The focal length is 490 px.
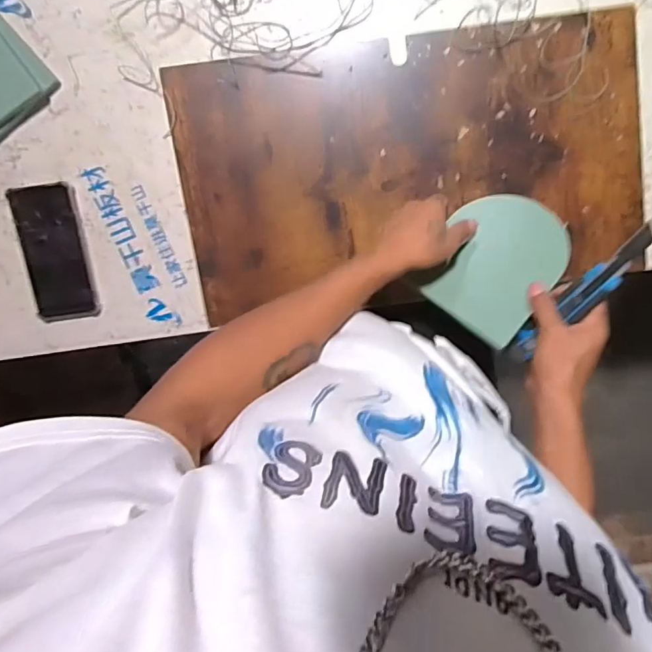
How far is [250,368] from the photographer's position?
0.42 meters

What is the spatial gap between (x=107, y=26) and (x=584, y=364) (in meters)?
0.65

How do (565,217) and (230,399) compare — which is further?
(565,217)

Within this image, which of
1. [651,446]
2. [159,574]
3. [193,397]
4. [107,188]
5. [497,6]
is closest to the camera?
[159,574]

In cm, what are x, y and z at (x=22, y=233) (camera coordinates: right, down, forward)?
(-36.6, -11.7, 62.5)

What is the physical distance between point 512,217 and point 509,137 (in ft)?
0.34

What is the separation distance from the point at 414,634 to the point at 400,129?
526 millimetres

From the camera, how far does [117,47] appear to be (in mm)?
566

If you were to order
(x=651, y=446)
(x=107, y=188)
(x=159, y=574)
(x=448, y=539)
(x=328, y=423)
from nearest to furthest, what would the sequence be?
(x=159, y=574), (x=448, y=539), (x=328, y=423), (x=107, y=188), (x=651, y=446)

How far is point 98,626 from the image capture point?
0.19m

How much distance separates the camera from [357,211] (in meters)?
0.60

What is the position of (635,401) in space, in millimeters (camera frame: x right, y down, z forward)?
(1062, 252, 1612)

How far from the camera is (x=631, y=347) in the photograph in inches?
62.29

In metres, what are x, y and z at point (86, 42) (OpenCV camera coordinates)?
(-0.277, -0.334, 0.568)

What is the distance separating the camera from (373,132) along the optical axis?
0.58 meters

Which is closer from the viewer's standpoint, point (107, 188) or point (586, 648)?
point (586, 648)

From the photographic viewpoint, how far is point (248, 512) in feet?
0.75

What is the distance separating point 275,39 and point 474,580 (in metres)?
0.57

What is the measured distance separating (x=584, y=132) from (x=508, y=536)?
1.689 feet

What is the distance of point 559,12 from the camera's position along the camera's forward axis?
0.52 metres

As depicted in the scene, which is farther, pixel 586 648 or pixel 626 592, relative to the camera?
pixel 626 592

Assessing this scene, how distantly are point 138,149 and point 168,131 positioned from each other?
0.137 feet

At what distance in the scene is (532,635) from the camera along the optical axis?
20.6 centimetres
